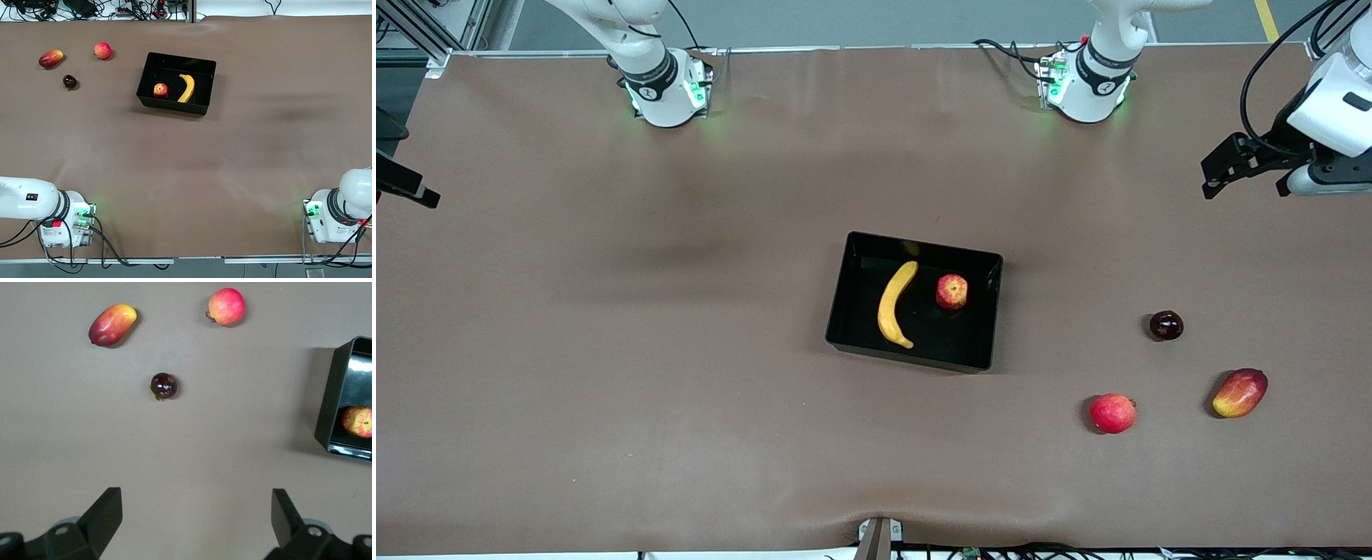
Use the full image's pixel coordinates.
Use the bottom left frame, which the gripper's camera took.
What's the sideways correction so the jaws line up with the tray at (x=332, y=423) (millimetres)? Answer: 252 mm right.
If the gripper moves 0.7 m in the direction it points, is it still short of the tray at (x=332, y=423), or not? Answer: No.
